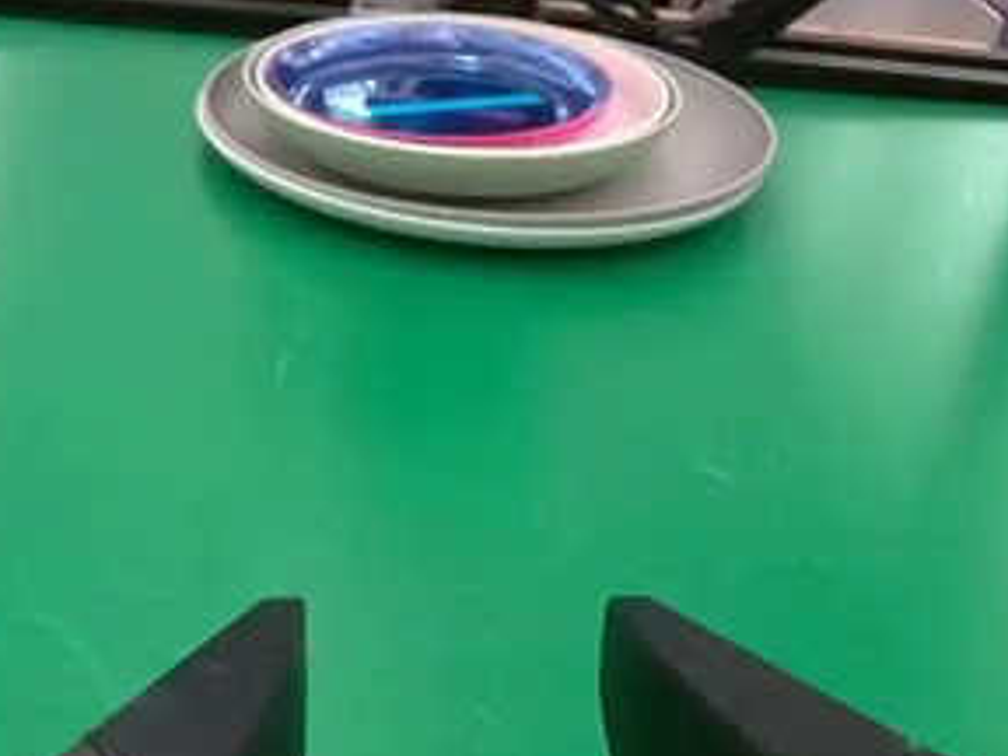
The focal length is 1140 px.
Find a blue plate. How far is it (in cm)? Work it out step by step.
Pixel: (418, 78)
Endpoints: (267, 82), (607, 82)
Size in pixels = 607 - 267 = 340 px
Real size ≈ 15.4 cm
Distance = focal length * real size / size in pixels = 1140 * 15.4 / 340 = 51.6 cm
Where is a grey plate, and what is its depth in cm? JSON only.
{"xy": [705, 166], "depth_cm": 50.6}
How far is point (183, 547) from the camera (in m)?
0.304
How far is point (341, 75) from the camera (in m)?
0.522
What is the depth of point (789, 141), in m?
0.590
